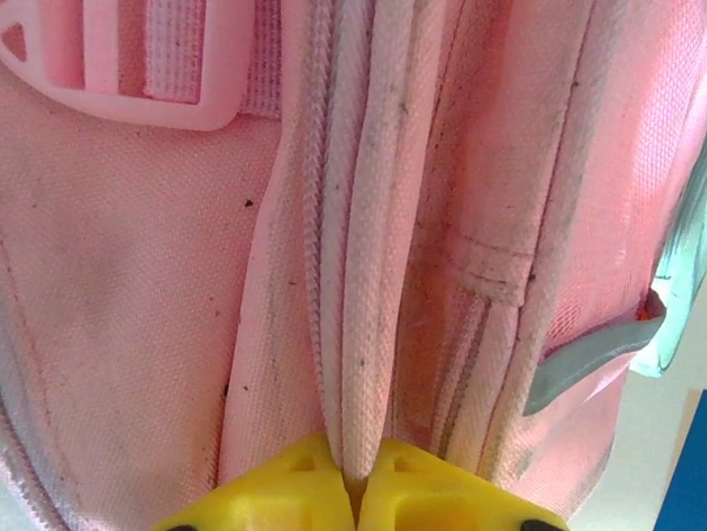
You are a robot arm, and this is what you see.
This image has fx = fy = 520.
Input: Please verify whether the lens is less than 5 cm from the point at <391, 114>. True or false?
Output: False.
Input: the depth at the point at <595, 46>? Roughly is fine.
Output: Approximately 8 cm.
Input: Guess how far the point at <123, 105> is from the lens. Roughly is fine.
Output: 9 cm.
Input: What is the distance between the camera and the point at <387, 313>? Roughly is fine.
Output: I'd say 8 cm.
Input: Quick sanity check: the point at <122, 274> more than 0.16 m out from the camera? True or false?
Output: False.
